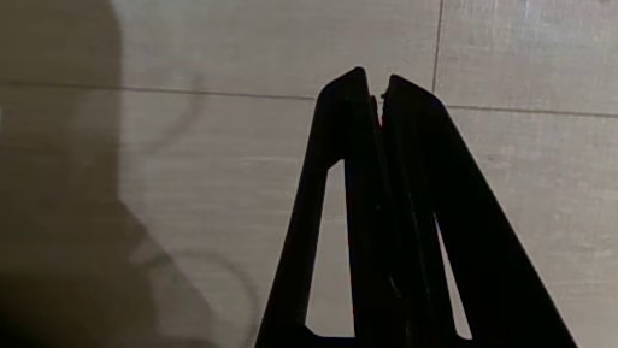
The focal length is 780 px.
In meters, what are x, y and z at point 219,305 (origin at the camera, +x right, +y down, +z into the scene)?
(-0.062, 0.089, 0.539)

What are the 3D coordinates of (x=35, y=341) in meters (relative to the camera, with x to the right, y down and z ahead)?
(-0.190, 0.115, 0.547)

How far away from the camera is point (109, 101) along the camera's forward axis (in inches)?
19.50

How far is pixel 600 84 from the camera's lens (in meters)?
0.495

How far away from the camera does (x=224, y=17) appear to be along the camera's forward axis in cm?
48.0

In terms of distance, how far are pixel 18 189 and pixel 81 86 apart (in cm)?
8.3

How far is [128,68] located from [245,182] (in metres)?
0.105

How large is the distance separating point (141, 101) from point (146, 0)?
6.4cm

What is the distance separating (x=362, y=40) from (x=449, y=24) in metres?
0.056

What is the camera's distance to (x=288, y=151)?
1.657 feet

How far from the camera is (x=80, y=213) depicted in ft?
1.699

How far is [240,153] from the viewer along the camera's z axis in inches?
19.93

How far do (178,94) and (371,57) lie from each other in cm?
12.4

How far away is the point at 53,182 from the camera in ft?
1.677

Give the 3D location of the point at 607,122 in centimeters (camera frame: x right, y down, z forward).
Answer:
(19.4, -3.4, 50.3)

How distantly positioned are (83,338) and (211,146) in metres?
0.166

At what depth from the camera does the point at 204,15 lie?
47.9 centimetres

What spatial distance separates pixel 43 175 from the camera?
1.671 feet
